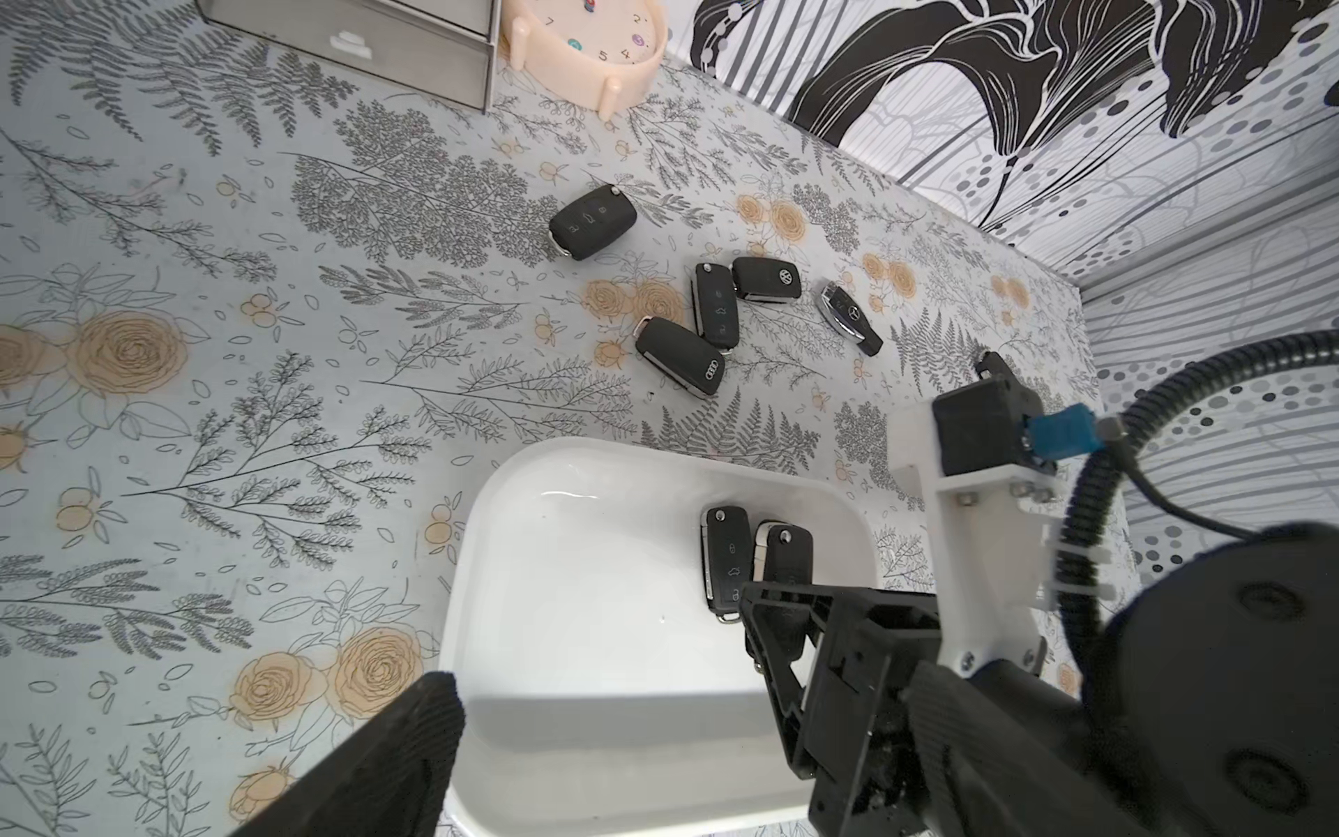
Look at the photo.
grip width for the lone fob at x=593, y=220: 1.4in
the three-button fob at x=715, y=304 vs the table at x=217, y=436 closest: the table
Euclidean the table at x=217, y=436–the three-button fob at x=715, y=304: 11.8in
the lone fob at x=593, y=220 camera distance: 12.9in
